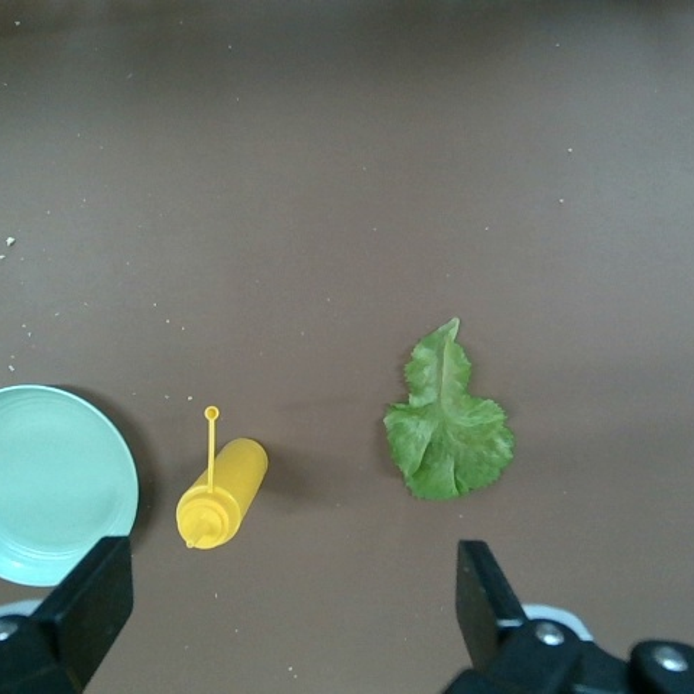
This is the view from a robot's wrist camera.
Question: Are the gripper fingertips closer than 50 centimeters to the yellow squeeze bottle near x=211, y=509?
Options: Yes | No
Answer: Yes

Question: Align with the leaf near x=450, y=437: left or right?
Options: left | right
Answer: right

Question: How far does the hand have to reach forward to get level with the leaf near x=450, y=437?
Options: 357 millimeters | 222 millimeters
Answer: 357 millimeters

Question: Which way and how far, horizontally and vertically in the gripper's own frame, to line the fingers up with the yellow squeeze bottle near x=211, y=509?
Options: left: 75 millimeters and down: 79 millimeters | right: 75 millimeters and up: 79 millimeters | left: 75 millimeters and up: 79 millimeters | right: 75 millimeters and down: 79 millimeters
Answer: left: 75 millimeters and down: 79 millimeters

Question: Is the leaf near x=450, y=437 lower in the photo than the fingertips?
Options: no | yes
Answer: no

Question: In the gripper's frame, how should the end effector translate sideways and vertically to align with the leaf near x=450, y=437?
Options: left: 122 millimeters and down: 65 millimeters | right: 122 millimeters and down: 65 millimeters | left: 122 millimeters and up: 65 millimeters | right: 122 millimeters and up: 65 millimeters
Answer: right: 122 millimeters and down: 65 millimeters

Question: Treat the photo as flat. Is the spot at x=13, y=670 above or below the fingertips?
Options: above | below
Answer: below

